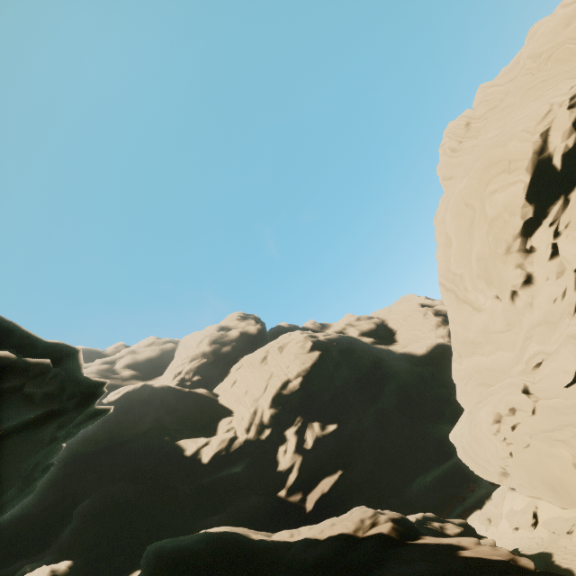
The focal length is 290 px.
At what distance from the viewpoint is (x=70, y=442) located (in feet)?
156

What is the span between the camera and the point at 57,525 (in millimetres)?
38031

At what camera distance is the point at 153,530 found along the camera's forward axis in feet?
111

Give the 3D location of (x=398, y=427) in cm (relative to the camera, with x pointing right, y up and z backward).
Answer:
(1904, -2418, -4975)

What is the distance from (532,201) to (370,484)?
41.5 meters

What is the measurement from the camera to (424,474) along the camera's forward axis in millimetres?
43469

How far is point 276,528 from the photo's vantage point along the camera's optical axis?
34.3 m

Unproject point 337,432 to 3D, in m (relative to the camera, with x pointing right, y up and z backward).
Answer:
(7.71, -22.71, -45.28)

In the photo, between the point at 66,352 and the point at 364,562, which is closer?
the point at 364,562

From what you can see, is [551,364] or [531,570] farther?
[551,364]

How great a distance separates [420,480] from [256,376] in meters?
31.7

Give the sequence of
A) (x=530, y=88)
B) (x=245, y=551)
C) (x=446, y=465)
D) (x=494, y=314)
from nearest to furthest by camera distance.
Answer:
(x=245, y=551) < (x=494, y=314) < (x=530, y=88) < (x=446, y=465)

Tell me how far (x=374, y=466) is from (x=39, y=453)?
45.1 metres

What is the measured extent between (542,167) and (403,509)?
144ft

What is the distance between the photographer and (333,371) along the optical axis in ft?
181

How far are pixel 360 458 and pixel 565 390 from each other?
107 feet

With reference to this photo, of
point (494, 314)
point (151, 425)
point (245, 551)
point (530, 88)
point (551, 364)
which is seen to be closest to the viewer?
point (245, 551)

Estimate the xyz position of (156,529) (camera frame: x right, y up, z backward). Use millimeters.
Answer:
(-15551, -28502, -33969)

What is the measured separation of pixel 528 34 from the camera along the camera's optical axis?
31.3 m

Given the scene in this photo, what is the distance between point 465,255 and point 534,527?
19.9m

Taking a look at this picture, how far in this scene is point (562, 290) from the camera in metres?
19.4

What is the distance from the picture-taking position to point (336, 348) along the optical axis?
60281mm

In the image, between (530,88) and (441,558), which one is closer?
(441,558)
